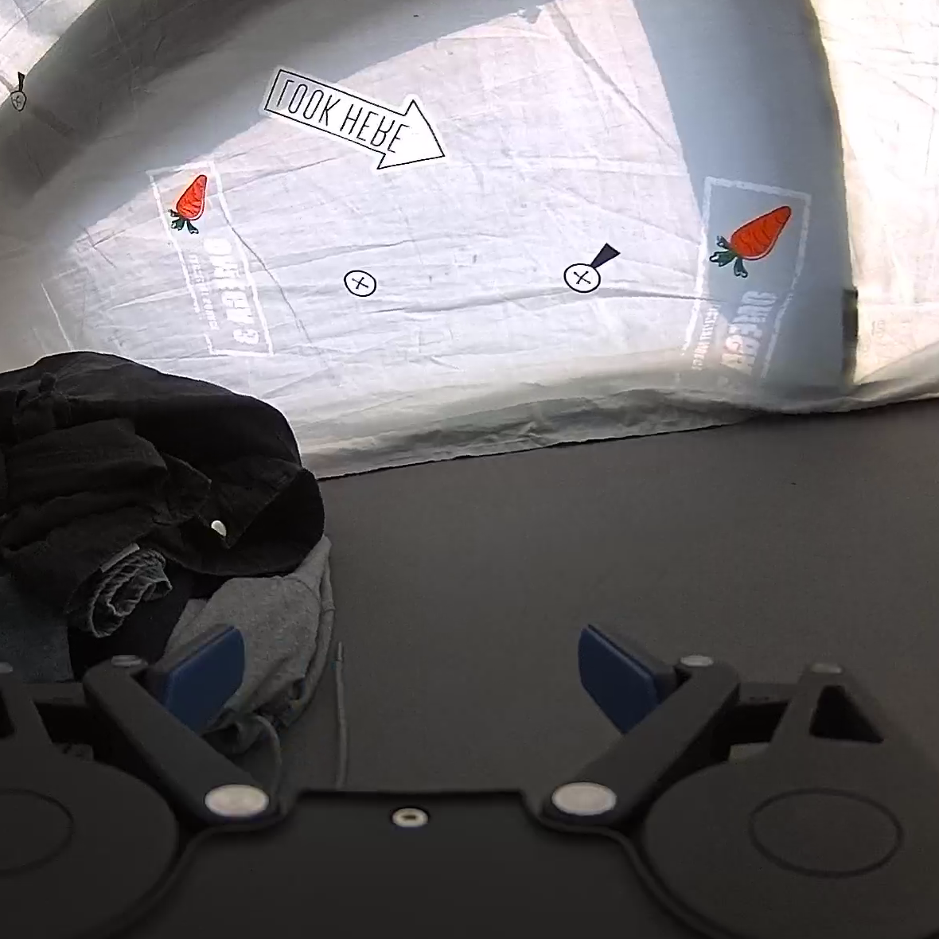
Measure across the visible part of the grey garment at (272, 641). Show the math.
Real size: about 11.6 cm
Endpoints: (237, 577), (307, 705)
Size in pixels = sqrt((307 - 237)^2 + (705 - 577)^2) = 146 px
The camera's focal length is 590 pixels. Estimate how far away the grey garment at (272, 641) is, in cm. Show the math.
Distance from the camera = focal length * real size / size in pixels = 590 * 11.6 / 146 = 46.9 cm
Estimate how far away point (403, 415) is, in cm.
64.2
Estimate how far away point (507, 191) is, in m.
0.429
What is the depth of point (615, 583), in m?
0.413
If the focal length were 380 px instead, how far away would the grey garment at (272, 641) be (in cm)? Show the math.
Distance from the camera = focal length * real size / size in pixels = 380 * 11.6 / 146 = 30.2 cm
